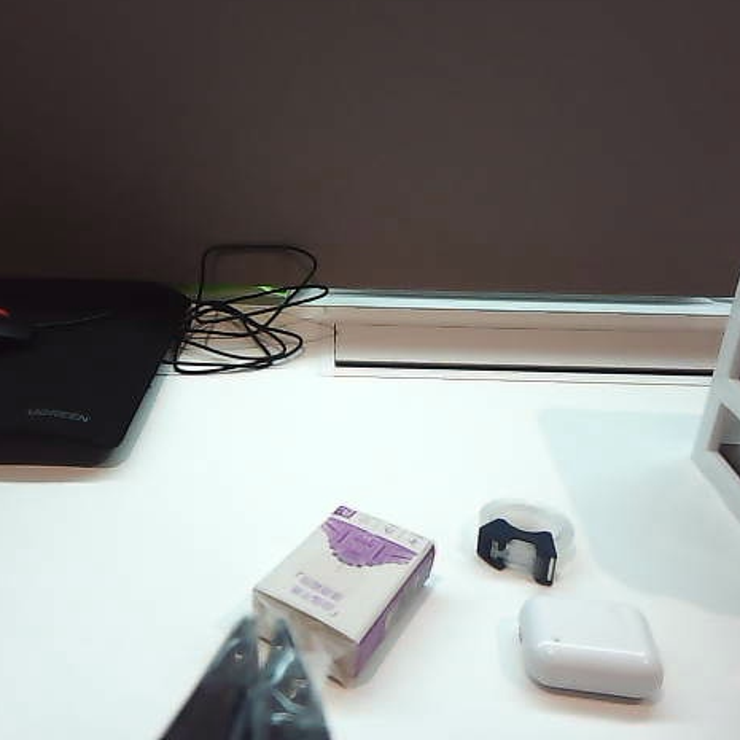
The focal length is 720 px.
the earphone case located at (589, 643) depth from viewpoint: 0.302m
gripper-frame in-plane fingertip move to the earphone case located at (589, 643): 0.114m right; 0.171m down
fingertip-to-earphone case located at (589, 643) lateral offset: 0.114m right
